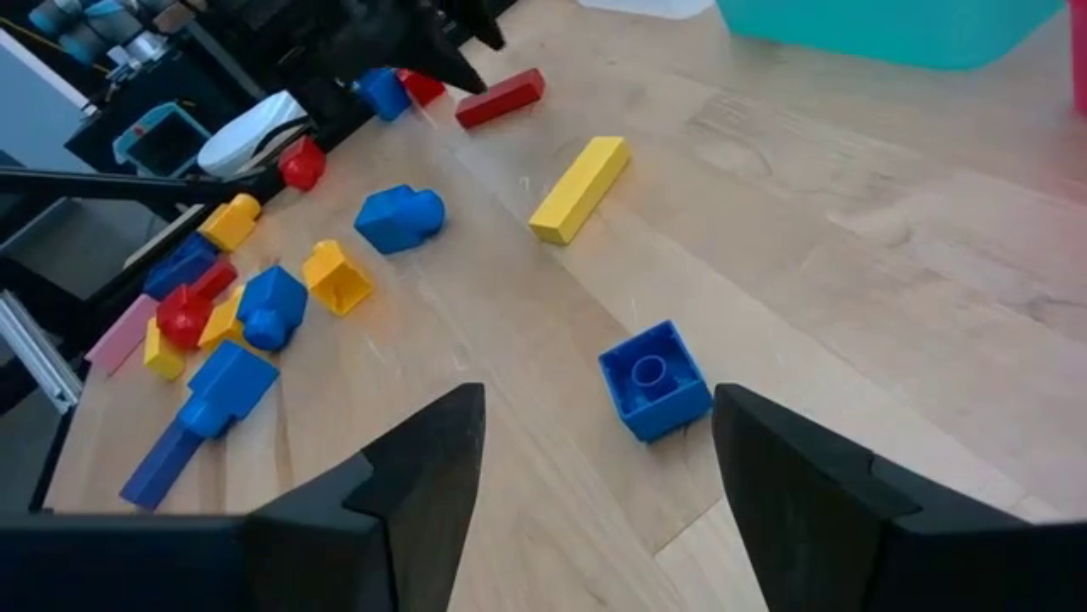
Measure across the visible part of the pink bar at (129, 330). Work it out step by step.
Real span ≈ 7.6 cm
Edges: (97, 366), (155, 302)
Apparent span = sqrt((155 - 97)^2 + (366 - 302)^2) = 86 px
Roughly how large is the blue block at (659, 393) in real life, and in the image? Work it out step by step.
Real span ≈ 3.7 cm
Edges: (630, 339), (677, 427)
Apparent span = sqrt((677 - 630)^2 + (427 - 339)^2) = 100 px
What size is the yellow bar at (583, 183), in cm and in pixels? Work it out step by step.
Real span ≈ 7.3 cm
Edges: (544, 239), (616, 138)
Apparent span = sqrt((616 - 544)^2 + (239 - 138)^2) = 124 px
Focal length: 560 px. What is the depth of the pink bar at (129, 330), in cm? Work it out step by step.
Distance = focal length * real span / apparent span = 560 * 7.6 / 86 = 49.5 cm
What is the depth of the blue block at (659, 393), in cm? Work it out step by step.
Distance = focal length * real span / apparent span = 560 * 3.7 / 100 = 20.7 cm
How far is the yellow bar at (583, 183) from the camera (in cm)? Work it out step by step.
Distance = focal length * real span / apparent span = 560 * 7.3 / 124 = 33.0 cm
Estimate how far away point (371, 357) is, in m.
0.333
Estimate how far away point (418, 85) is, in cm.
53.4
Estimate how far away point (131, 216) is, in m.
3.405
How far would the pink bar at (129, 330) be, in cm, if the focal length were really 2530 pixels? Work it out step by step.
Distance = focal length * real span / apparent span = 2530 * 7.6 / 86 = 223.6 cm
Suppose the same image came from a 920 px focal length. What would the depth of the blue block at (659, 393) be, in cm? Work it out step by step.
Distance = focal length * real span / apparent span = 920 * 3.7 / 100 = 34.0 cm
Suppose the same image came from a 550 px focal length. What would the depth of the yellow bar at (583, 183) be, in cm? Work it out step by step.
Distance = focal length * real span / apparent span = 550 * 7.3 / 124 = 32.4 cm
